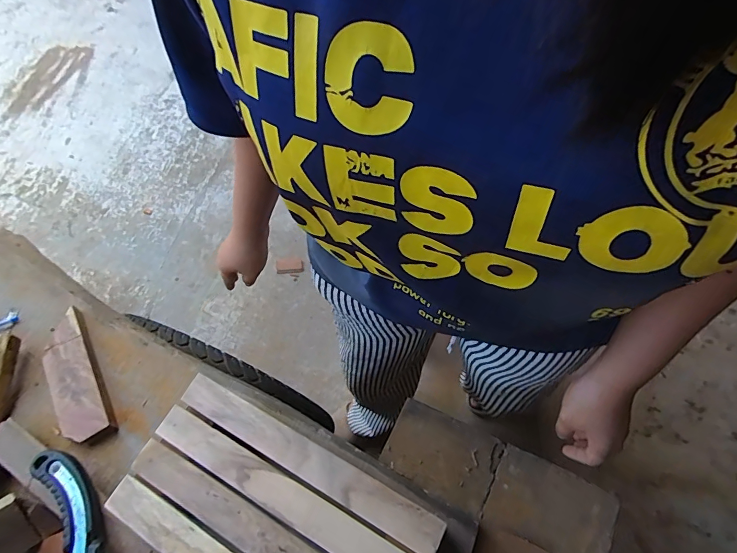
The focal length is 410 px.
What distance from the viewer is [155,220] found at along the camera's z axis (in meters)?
1.612

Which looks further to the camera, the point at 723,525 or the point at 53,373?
the point at 723,525

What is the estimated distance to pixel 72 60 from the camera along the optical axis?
7.054 ft

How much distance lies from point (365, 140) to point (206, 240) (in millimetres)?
1517

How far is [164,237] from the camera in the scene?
5.150ft

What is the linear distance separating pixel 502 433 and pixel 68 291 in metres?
1.130

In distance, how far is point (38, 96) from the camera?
2018 millimetres

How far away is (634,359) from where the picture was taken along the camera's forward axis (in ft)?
1.292

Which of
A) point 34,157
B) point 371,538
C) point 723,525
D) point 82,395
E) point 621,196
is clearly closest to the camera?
point 621,196

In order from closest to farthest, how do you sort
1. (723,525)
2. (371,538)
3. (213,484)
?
1. (371,538)
2. (213,484)
3. (723,525)

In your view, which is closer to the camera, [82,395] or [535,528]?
[535,528]

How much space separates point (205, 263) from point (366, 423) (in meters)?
0.837

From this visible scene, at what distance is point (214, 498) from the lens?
419mm

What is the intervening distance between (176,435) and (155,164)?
5.278 feet

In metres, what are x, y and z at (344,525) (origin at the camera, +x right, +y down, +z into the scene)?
(-0.023, 0.236, 0.393)

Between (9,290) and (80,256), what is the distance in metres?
0.935

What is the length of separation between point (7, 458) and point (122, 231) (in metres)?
1.218

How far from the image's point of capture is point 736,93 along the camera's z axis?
0.121m

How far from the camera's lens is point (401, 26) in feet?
0.494

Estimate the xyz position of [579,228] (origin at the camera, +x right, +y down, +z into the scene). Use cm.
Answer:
(8.8, -2.0, 17.2)

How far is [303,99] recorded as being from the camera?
182mm

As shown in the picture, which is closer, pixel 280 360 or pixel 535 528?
pixel 535 528

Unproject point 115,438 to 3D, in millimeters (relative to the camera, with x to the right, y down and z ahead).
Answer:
(-349, 224, 572)
